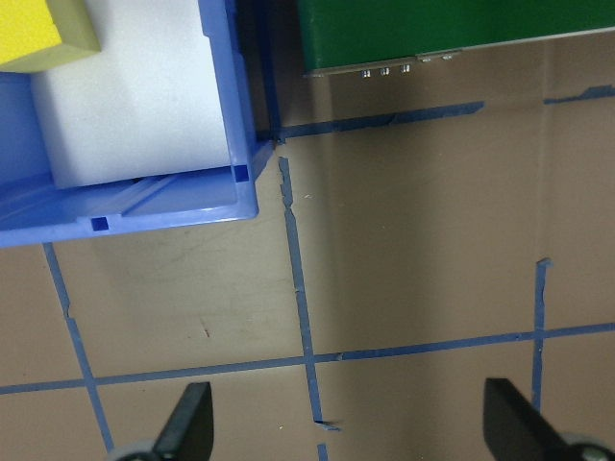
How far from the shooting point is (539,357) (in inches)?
18.28

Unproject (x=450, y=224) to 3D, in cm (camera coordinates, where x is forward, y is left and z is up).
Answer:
(42.4, -13.3, 0.6)

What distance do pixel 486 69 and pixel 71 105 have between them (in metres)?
0.351

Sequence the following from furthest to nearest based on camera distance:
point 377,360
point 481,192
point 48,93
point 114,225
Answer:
point 377,360, point 481,192, point 48,93, point 114,225

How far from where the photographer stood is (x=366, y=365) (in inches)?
18.56

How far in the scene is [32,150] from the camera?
14.23 inches

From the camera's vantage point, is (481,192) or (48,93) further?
(481,192)

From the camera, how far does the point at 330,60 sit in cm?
31.9

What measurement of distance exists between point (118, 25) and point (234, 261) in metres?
0.226

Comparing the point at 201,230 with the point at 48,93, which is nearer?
the point at 48,93

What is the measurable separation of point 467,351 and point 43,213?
41.0 centimetres

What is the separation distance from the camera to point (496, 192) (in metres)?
0.414

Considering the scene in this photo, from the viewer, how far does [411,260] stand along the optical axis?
0.436 m

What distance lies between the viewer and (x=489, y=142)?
400mm

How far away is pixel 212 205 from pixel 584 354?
0.415 meters

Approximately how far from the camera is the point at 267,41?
38.0cm

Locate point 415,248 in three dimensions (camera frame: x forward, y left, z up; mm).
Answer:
(432, -101, -17)

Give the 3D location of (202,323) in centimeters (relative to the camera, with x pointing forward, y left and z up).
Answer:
(46.1, 11.3, -9.6)

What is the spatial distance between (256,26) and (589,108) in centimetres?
29.8

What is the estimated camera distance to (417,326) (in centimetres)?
45.7

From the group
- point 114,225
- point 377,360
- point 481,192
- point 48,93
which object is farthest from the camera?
point 377,360

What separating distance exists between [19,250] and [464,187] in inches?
17.23

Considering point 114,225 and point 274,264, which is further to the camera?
point 274,264
